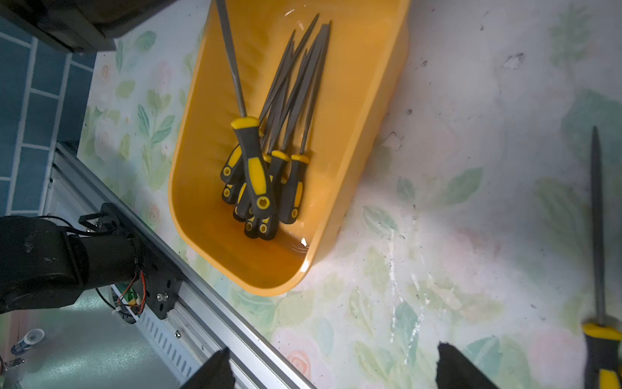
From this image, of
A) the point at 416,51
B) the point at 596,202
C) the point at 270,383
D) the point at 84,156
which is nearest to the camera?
the point at 596,202

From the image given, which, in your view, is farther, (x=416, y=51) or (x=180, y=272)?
(x=180, y=272)

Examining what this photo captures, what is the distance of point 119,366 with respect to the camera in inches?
15.29

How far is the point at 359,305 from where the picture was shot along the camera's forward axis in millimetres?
217

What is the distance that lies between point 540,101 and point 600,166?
53 mm

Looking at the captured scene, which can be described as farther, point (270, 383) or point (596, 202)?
point (270, 383)

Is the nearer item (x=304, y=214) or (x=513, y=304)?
(x=513, y=304)

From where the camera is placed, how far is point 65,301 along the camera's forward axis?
0.926 ft

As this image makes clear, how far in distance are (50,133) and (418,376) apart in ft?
2.178

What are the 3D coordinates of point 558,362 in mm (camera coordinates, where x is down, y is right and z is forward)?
(105, 166, 152)

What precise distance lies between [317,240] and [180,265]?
0.807 ft

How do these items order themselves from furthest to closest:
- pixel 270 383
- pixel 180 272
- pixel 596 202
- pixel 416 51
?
1. pixel 180 272
2. pixel 270 383
3. pixel 416 51
4. pixel 596 202

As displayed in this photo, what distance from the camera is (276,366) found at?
0.257 metres

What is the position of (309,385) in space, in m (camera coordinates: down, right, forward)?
(0.176, -0.001, 0.238)

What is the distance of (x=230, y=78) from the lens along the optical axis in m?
0.242

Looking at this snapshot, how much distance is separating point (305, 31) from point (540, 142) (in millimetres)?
213

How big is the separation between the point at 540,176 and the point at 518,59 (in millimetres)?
77

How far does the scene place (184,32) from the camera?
0.335 meters

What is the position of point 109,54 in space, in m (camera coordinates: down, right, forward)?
(-0.196, -0.303, 0.414)

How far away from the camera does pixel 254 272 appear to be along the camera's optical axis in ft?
0.710

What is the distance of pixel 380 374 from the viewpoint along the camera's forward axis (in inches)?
8.11

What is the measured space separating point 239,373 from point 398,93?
31.8cm

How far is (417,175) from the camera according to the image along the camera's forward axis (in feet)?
0.652
